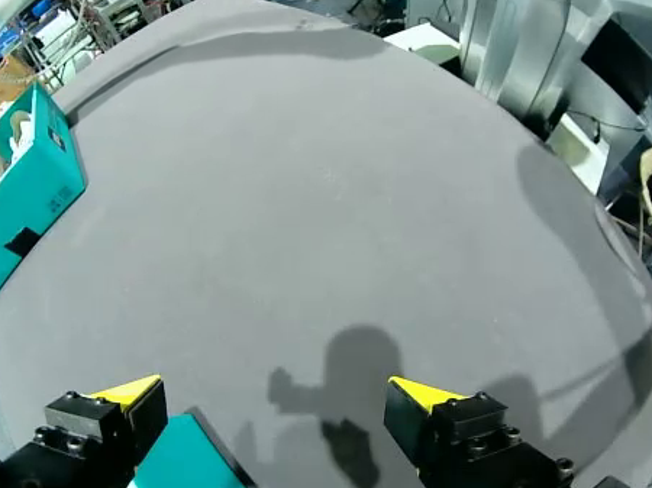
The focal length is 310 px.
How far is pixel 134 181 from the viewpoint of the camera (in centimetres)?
38.7

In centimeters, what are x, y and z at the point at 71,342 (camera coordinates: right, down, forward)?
(-33.4, 12.4, 28.7)

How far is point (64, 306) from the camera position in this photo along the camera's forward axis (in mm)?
307

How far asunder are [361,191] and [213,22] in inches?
25.97

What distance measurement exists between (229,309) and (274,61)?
0.444 metres

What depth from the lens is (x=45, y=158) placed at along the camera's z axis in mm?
297

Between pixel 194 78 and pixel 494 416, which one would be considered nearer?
pixel 494 416

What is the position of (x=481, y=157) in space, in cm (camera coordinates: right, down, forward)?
(21.8, -12.3, 37.6)

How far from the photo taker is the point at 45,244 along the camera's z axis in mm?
353

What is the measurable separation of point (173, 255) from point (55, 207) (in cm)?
27.2

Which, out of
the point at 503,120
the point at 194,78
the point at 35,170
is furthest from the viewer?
the point at 194,78

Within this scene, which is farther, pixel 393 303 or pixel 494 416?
pixel 393 303

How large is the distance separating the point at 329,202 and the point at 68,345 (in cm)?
39.3

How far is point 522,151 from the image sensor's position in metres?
0.383

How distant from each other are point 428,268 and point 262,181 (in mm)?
219

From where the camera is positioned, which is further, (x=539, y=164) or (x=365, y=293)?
(x=539, y=164)

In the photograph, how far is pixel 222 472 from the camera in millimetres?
212

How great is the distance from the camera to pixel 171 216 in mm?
355

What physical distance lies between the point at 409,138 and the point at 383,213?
12.9 centimetres

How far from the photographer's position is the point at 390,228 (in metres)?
0.336

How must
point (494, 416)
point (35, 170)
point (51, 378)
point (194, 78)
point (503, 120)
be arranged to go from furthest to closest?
point (194, 78)
point (503, 120)
point (35, 170)
point (51, 378)
point (494, 416)

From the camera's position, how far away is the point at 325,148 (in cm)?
38.7

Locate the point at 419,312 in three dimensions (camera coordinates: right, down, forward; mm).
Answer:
(96, 67, 296)
